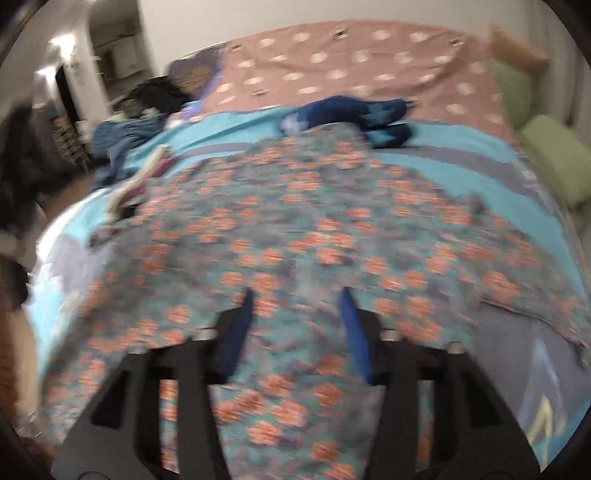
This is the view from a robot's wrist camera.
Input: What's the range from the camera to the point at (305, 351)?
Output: 148 millimetres.
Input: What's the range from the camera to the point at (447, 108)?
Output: 634 millimetres.
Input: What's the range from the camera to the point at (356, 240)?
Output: 214 millimetres.
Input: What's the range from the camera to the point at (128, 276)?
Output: 209 millimetres.
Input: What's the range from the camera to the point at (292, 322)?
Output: 165 millimetres.
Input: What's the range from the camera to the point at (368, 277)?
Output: 184 millimetres.
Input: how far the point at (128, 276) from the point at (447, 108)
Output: 1043 millimetres.
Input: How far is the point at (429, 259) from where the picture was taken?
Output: 185 millimetres.
